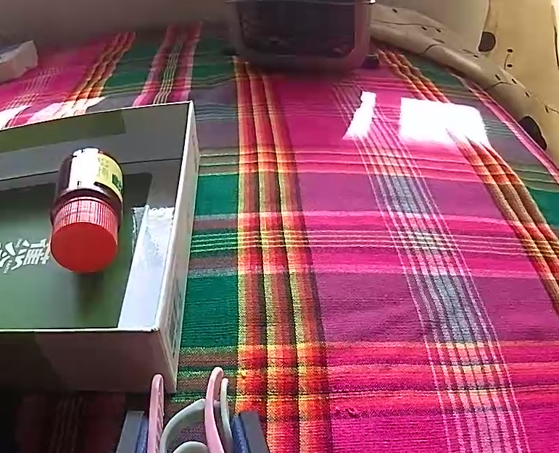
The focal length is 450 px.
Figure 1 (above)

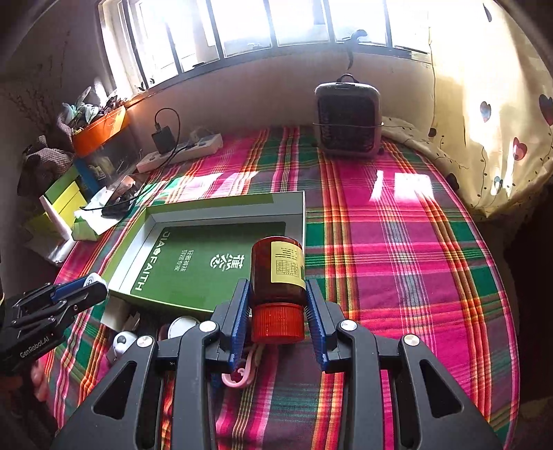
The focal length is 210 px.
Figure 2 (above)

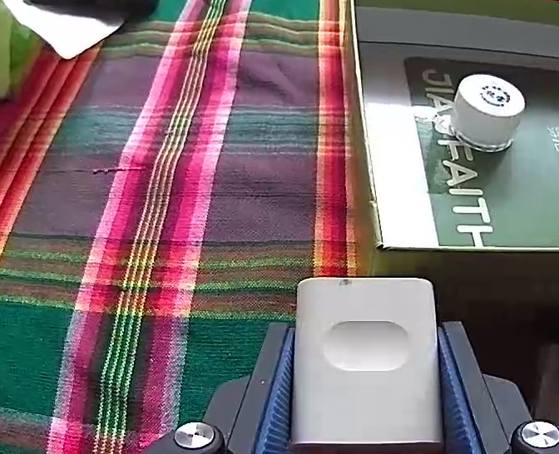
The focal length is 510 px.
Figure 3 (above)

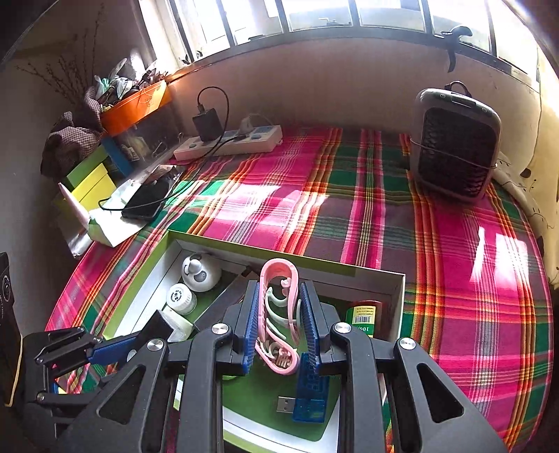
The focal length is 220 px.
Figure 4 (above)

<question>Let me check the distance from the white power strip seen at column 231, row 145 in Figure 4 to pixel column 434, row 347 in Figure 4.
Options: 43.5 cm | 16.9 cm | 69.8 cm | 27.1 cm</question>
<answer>43.5 cm</answer>
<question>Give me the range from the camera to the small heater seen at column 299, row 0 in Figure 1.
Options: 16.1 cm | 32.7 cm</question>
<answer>32.7 cm</answer>
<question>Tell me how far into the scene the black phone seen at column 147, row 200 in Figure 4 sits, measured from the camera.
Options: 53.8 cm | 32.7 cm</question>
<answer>32.7 cm</answer>
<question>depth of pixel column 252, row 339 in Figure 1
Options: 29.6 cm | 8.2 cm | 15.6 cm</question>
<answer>15.6 cm</answer>
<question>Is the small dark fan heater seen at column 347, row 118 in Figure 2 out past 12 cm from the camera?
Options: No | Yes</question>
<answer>Yes</answer>
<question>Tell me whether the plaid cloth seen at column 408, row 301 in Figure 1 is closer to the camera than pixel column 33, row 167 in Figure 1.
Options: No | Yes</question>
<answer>Yes</answer>
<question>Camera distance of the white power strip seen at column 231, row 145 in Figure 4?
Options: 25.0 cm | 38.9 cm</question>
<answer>38.9 cm</answer>
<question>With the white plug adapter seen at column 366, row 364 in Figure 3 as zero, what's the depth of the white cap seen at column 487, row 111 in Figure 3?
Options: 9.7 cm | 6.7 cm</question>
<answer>6.7 cm</answer>
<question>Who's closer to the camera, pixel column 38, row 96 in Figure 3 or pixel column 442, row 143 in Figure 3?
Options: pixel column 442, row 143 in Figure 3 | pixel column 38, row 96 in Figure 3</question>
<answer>pixel column 442, row 143 in Figure 3</answer>
